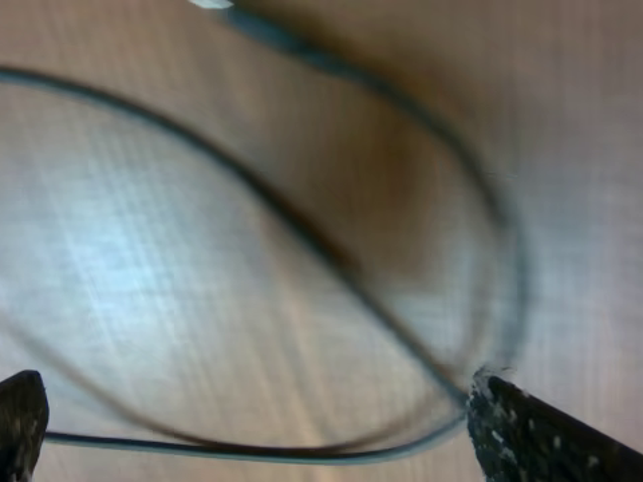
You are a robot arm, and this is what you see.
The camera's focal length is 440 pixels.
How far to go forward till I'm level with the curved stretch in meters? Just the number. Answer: 0.071
